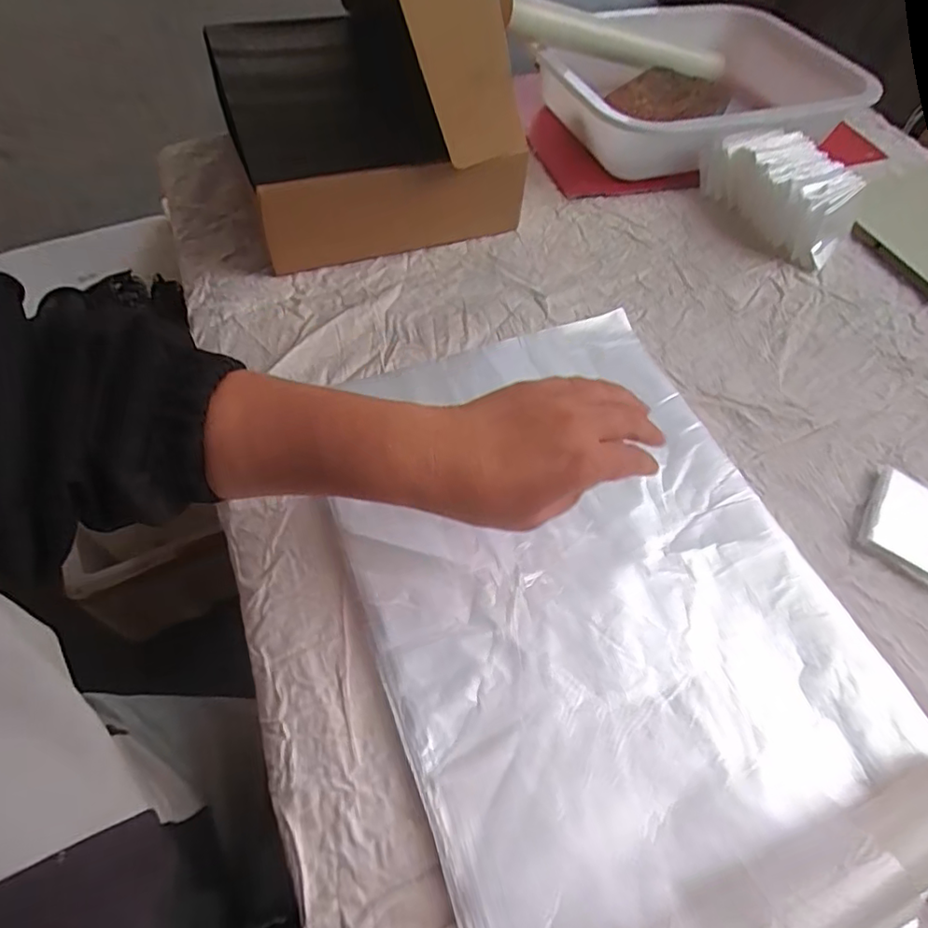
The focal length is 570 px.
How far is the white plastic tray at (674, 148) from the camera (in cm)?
73.0
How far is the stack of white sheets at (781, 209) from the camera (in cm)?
62.9
